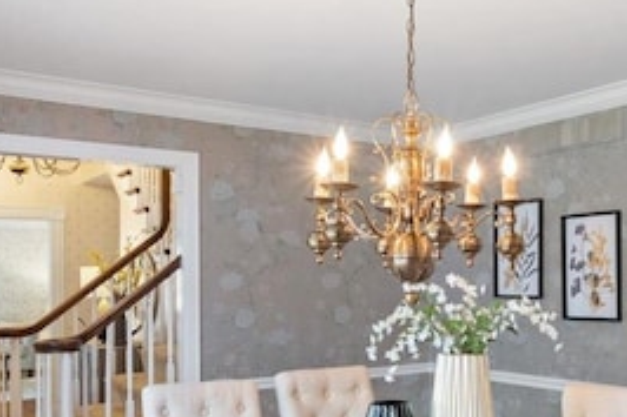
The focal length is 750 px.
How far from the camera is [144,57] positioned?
11.8 ft

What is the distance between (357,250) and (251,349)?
3.12 feet

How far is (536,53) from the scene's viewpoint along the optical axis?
3.37 m

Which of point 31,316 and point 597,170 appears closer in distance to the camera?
point 597,170

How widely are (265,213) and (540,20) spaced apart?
2.06 m

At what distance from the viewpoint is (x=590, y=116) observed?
4.02 meters

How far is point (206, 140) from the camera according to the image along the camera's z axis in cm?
439

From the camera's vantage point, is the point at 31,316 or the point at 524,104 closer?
the point at 524,104

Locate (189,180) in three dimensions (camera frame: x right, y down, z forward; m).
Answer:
(-0.65, -0.13, 4.32)

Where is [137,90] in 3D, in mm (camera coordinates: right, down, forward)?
(-870, -576, 4151)

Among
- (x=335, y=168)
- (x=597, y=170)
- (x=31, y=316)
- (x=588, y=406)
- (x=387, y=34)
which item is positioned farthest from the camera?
(x=31, y=316)

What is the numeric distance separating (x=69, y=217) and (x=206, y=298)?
213 inches

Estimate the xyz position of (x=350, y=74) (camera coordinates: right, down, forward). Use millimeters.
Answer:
(194, -631, 3772)

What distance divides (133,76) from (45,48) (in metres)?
0.48

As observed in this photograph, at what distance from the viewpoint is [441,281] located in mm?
5029

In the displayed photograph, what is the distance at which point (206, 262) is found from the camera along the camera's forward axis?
4.28 metres

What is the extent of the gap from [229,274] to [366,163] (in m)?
1.16

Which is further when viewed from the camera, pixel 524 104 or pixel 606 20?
pixel 524 104

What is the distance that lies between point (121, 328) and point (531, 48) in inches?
181

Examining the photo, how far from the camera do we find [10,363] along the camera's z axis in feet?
16.7

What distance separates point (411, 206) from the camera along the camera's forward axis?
2110 millimetres

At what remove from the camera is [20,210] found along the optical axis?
894cm

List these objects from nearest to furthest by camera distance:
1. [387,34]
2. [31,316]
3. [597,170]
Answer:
[387,34], [597,170], [31,316]
